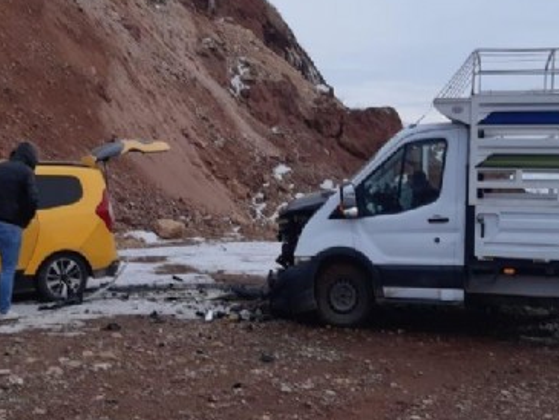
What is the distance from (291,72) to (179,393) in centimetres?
3513

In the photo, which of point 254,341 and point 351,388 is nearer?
point 351,388

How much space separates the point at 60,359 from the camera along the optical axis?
8.95m

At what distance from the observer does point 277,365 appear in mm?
9039

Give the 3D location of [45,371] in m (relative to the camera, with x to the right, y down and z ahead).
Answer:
(-1.92, 1.32, 8.46)

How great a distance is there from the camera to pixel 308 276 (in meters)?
10.9

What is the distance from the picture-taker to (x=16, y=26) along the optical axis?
25974 mm

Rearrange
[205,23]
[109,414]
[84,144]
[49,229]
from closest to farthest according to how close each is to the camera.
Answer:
[109,414] → [49,229] → [84,144] → [205,23]

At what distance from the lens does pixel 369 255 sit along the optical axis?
35.3ft

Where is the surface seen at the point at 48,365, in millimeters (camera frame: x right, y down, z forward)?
(-1947, 1310, 8712)

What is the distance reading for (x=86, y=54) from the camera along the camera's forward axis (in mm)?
28014

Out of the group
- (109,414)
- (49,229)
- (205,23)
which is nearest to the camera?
(109,414)

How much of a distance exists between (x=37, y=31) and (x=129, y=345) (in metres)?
18.5

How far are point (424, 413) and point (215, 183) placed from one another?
21.4 metres

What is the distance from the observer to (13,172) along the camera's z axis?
1105cm

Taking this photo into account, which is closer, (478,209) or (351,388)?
(351,388)

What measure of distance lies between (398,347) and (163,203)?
15.1 metres

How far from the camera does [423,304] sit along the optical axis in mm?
10845

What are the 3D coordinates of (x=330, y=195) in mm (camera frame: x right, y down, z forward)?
(544, -157, 11296)

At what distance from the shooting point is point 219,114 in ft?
109

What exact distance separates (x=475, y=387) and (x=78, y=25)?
22.4 metres

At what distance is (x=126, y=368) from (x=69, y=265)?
12.2ft

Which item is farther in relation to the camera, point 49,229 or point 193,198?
point 193,198
